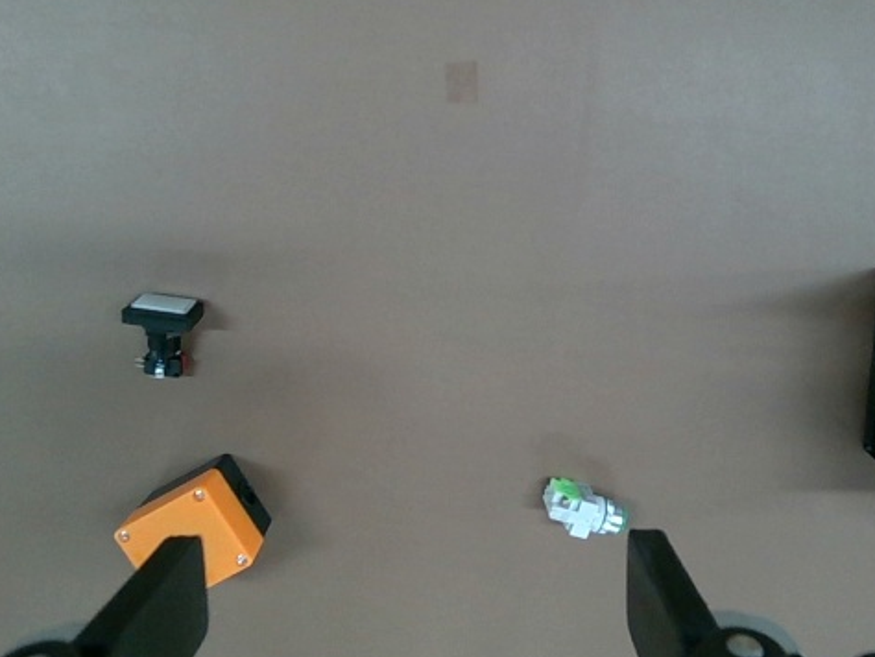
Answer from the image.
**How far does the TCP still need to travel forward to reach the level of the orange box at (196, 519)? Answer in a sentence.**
Along where the gripper points, the separation between its tips and the orange box at (196, 519) is 0.340 m.

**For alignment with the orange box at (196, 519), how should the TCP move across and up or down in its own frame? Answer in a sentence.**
In the gripper frame, pointing the fingers straight at the orange box at (196, 519) calls for a shift of 0.185 m to the left and 0.142 m down.

